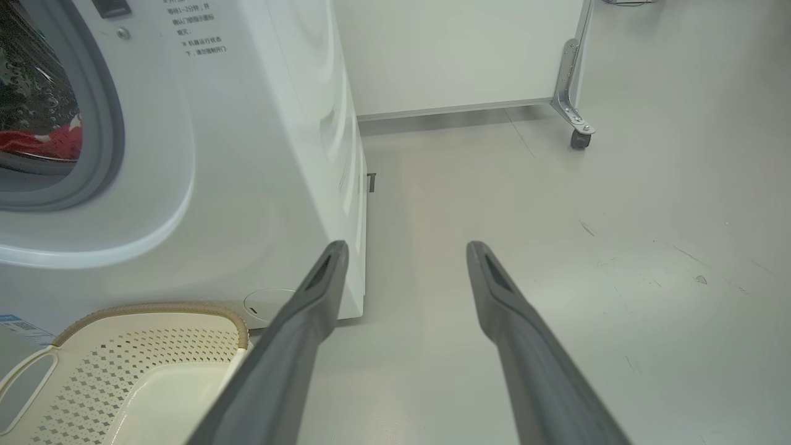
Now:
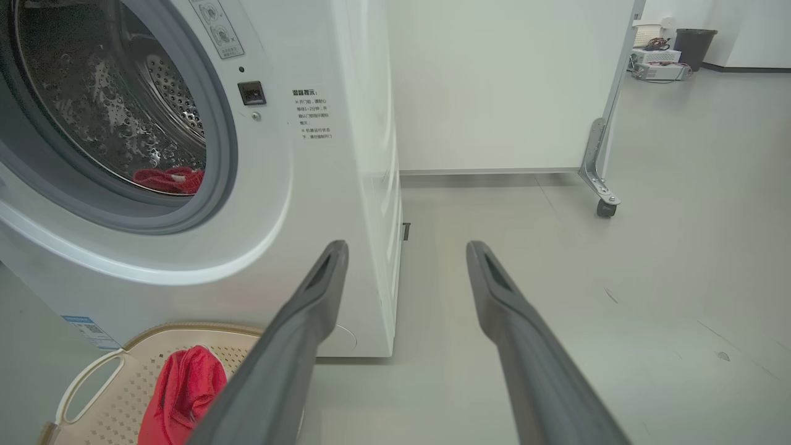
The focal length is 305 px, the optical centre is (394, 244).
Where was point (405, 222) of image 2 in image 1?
[370, 173]
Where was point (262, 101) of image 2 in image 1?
[125, 10]
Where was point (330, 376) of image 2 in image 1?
hidden
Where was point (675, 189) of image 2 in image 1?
[650, 114]
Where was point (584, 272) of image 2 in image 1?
[559, 208]
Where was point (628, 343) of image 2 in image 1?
[606, 277]
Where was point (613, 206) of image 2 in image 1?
[587, 136]
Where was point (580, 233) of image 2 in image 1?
[554, 168]
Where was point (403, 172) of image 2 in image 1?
[361, 117]
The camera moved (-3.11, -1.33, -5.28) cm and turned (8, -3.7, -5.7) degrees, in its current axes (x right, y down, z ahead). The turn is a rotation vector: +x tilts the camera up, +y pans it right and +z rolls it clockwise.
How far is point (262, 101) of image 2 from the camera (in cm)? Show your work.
In image 1: (125, 10)
Lens distortion: too large to triangulate
Estimated depth ≈ 28.1 cm
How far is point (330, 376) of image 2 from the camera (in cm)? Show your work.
In image 1: hidden, so can't triangulate
Estimated depth ≈ 52.8 cm
